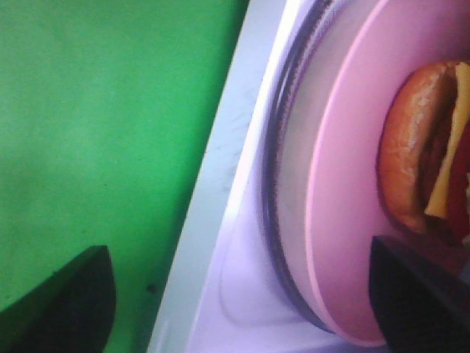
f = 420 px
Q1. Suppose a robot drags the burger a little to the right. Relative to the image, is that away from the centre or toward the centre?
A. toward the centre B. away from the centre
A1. B

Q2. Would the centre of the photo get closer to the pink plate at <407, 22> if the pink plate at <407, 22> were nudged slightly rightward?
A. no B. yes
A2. A

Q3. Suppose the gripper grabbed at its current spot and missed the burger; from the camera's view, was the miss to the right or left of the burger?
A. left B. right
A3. A

